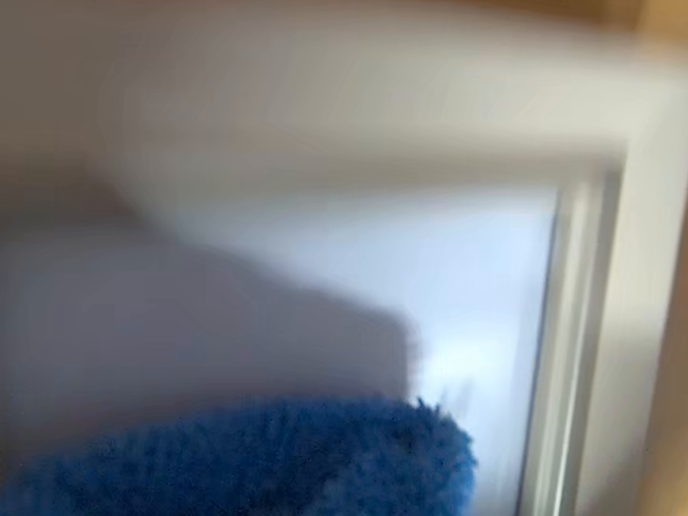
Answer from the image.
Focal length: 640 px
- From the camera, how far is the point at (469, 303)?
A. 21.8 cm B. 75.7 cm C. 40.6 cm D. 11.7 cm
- D
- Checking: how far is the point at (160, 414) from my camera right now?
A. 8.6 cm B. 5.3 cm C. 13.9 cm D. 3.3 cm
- A
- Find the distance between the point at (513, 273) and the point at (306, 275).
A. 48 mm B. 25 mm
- A
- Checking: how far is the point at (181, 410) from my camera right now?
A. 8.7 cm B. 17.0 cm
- A
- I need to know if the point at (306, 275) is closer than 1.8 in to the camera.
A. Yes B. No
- B
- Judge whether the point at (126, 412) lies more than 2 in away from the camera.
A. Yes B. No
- A
